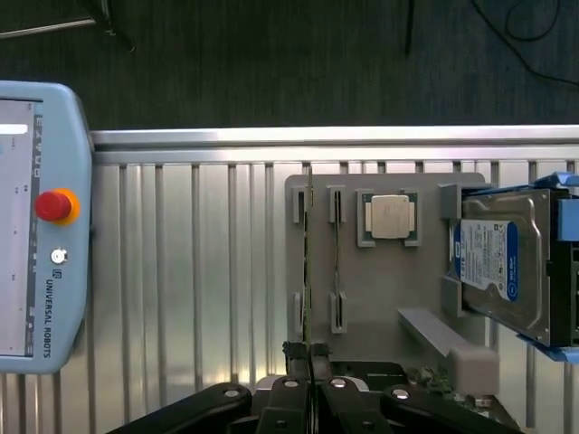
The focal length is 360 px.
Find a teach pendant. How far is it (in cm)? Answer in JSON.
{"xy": [41, 226], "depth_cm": 35.4}
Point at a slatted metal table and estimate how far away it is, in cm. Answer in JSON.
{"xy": [200, 270], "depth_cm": 38.5}
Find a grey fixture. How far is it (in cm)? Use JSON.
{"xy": [381, 289], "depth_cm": 37.2}
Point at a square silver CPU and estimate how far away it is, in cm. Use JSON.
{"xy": [392, 217], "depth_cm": 35.7}
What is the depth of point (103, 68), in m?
1.216
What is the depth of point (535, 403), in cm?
37.9
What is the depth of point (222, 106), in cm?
120.9
